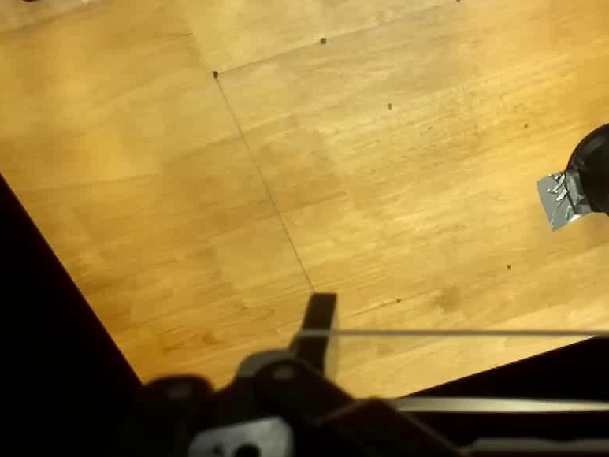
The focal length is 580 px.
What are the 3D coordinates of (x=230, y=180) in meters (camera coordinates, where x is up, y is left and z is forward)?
(0.048, 0.072, 0.595)

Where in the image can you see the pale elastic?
(477,334)

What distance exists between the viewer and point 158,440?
0.098m

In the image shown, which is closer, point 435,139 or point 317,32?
point 317,32

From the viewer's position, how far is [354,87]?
549 millimetres

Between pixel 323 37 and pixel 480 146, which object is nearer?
pixel 323 37

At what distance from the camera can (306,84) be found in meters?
0.548

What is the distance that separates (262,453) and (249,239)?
1.695 feet

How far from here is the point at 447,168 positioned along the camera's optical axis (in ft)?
1.934

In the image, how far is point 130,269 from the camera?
64.5cm

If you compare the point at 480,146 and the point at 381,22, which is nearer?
the point at 381,22

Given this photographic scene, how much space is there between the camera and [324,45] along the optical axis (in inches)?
20.91

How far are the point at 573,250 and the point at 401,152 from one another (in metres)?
0.247

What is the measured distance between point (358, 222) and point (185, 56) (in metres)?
0.234

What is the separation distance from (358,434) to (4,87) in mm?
559

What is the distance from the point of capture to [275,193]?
1.974ft

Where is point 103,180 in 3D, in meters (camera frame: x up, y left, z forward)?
(0.046, 0.192, 0.595)

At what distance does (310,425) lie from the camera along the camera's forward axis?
9.7 centimetres
